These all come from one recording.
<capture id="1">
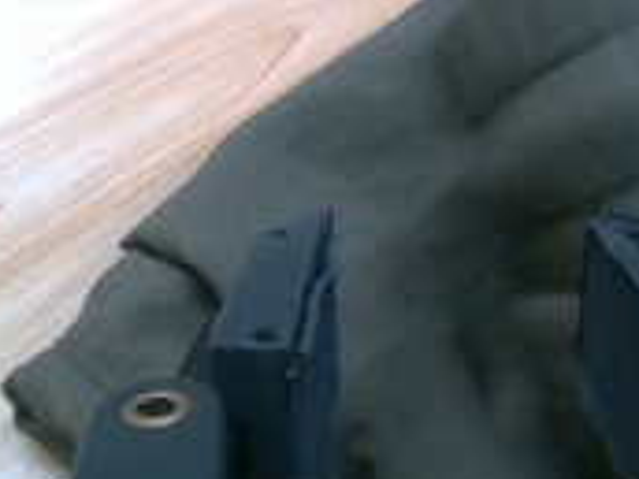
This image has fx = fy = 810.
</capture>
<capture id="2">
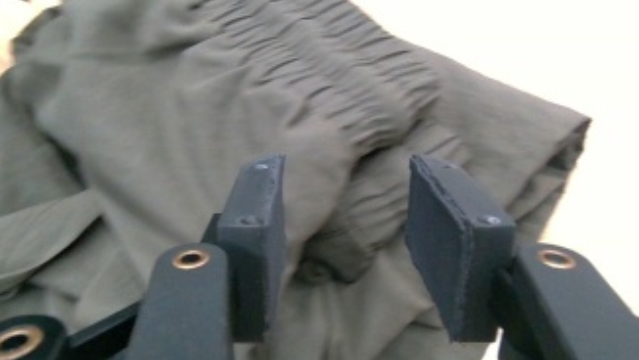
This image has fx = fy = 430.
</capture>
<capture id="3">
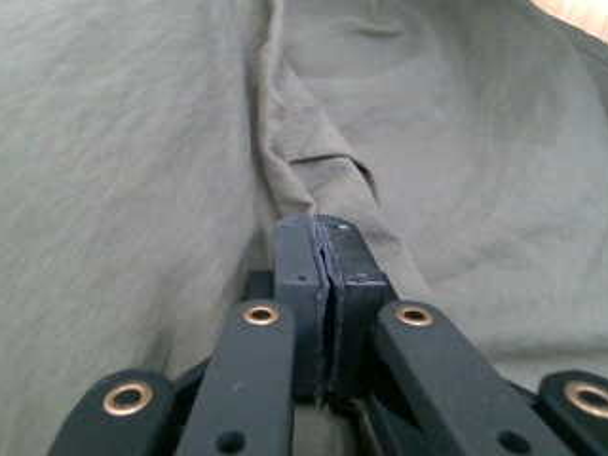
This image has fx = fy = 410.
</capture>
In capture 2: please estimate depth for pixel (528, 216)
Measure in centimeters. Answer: 17.0 centimetres
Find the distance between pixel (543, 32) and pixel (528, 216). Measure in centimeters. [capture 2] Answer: 11.7 centimetres
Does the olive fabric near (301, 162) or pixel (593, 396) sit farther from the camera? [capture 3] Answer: the olive fabric near (301, 162)
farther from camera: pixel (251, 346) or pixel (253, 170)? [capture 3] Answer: pixel (253, 170)
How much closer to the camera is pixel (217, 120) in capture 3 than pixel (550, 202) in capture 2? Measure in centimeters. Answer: 4.6 centimetres
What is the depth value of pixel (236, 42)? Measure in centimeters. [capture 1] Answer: 23.3 centimetres
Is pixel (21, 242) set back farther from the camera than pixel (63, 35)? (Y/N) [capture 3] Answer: N
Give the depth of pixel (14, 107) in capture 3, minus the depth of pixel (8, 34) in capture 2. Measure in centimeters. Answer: -19.6 centimetres
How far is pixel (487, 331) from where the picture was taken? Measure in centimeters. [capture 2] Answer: 7.2 centimetres
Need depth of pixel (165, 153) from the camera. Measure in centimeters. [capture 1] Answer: 20.8 centimetres
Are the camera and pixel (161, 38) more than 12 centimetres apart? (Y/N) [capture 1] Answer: Y
